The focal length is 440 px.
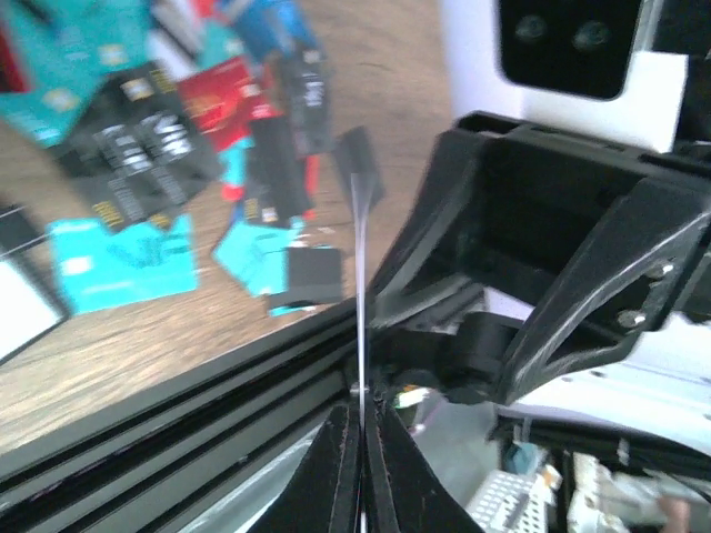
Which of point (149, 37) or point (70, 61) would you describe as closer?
point (70, 61)

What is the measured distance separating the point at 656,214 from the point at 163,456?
0.306m

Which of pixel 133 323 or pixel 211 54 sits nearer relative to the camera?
pixel 133 323

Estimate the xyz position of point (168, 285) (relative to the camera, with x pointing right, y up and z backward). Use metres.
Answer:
(-0.130, -0.011, -0.295)

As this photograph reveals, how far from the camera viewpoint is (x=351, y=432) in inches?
3.05

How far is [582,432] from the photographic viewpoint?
0.718m

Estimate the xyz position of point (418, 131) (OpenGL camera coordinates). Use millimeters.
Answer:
(79, 188, -588)

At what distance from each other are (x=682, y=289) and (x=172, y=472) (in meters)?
0.309

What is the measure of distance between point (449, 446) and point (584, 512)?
902mm

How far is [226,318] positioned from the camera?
0.333 meters

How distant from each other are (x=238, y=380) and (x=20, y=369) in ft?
0.488

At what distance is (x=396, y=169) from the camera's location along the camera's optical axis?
0.540 m

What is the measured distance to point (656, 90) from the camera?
13.7cm

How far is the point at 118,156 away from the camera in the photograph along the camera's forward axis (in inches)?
10.56

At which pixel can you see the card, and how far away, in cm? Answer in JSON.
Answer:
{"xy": [314, 275], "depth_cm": 41.4}

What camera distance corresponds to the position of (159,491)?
0.933 ft

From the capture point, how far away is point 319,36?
42.8 cm

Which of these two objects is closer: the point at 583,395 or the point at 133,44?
the point at 133,44
